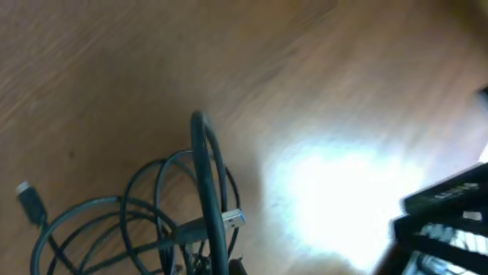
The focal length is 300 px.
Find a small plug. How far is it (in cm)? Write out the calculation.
Position in the image: (28, 197)
Endpoints: (21, 183), (41, 223)
Size in the image = sqrt((41 - 21)^2 + (223 - 183)^2) = 45 px
Physical size ≈ 4.5 cm
Distance = focal length * physical size / size in the image = 300 * 4.5 / 45 = 30.0 cm
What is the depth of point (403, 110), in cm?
47.7
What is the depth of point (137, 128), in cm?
34.2
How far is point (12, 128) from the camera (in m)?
0.302
